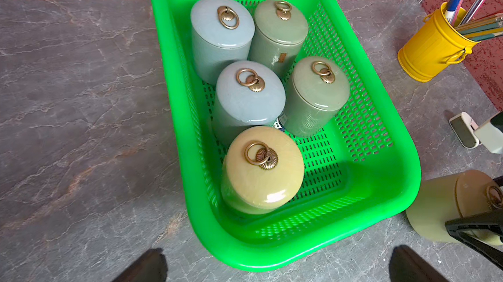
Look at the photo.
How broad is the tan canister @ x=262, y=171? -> The tan canister @ x=262, y=171 is roughly 8.0 cm across.
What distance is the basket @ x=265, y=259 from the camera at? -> Along the camera's viewing axis, the basket @ x=265, y=259 is 18.9 cm out.
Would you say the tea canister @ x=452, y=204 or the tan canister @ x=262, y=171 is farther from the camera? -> Of the tea canister @ x=452, y=204 and the tan canister @ x=262, y=171, the one with the larger depth is the tea canister.
